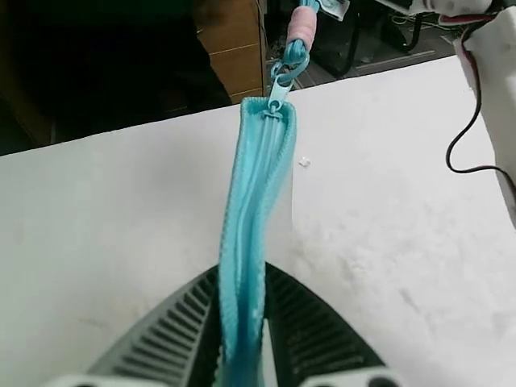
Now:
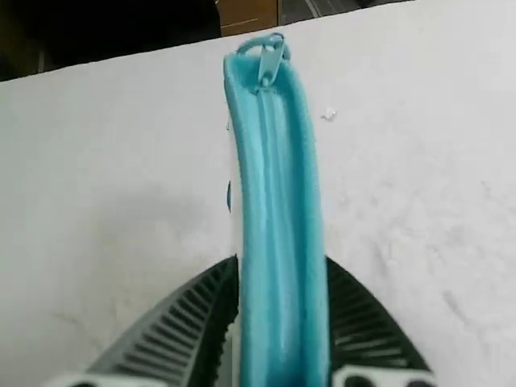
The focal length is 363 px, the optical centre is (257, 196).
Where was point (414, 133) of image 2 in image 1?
[373, 176]
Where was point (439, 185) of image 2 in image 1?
[392, 214]
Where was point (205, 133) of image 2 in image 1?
[210, 176]
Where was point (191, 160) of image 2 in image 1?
[199, 196]
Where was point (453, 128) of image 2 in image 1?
[403, 172]
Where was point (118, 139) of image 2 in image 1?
[140, 180]
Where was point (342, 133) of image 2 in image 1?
[318, 176]
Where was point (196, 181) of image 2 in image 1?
[202, 212]
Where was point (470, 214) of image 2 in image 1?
[415, 235]
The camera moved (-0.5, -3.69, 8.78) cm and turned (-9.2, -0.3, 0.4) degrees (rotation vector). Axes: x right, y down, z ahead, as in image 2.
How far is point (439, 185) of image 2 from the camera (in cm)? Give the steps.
Match in image 1: (392, 214)
Lens distortion: small
Corrected for the turn = (392, 214) rotated by (9.2, 0.3, -0.4) degrees = (395, 155)
Disparity in x = 395 - 439 = -44 px
Pixels from centre = 395 - 257 = 138 px
Depth = (focal length * move right - pixels from centre * move ahead) / disparity = (363 * (-0.5) - 138 * 8.78) / (-44) = (-181.5 - 1211.64) / (-44) = -1393.14 / (-44) = 31.7 cm
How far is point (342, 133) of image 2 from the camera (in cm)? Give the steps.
Match in image 1: (318, 176)
Lens distortion: small
Corrected for the turn = (318, 176) rotated by (9.2, 0.3, -0.4) degrees = (321, 116)
Disparity in x = 321 - 342 = -21 px
Pixels from centre = 321 - 257 = 64 px
Depth = (focal length * move right - pixels from centre * move ahead) / disparity = (363 * (-0.5) - 64 * 8.78) / (-21) = (-181.5 - 561.92) / (-21) = -743.42 / (-21) = 35.4 cm
